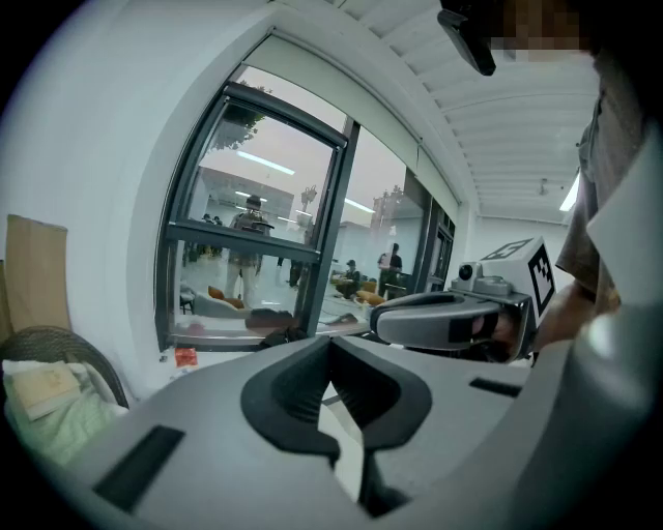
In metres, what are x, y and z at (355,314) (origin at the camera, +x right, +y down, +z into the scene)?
(0.257, 0.515, 1.482)

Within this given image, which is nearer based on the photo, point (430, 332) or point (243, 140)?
point (430, 332)

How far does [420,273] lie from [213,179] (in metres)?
2.420

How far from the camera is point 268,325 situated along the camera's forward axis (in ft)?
3.478

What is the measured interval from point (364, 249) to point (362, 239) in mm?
99

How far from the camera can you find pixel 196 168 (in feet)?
1.856

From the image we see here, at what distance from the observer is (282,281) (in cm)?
103.9

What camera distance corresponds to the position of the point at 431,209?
77.79 inches

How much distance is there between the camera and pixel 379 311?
0.118 meters

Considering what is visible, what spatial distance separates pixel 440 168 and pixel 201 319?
299.3cm

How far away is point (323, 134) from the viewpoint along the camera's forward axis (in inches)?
33.44

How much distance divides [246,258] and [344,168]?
34.13 inches

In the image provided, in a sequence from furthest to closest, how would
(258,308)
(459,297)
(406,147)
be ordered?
(406,147), (258,308), (459,297)

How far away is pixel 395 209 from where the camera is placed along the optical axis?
1.476m

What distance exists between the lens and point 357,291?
1.416 m

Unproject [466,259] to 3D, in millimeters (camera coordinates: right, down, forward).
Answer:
(2553, -50, 2369)

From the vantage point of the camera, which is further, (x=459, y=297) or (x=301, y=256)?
(x=301, y=256)

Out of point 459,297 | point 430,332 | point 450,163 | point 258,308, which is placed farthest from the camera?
point 450,163

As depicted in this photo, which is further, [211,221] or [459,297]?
[211,221]

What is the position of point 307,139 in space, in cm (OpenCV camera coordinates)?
(-14.3, -78.6, 84.3)

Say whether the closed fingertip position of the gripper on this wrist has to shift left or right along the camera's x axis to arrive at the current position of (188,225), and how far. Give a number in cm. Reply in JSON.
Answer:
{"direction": "left", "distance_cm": 68.0}

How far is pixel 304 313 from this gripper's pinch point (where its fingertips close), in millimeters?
1011

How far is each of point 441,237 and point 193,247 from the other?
309.0cm

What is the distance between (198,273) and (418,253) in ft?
7.775

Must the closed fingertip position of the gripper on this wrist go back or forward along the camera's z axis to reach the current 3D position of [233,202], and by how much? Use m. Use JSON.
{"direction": "forward", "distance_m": 0.608}

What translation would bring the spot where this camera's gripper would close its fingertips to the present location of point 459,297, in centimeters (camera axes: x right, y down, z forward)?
(11.5, -2.0, 1.1)

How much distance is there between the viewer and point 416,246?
1952 millimetres
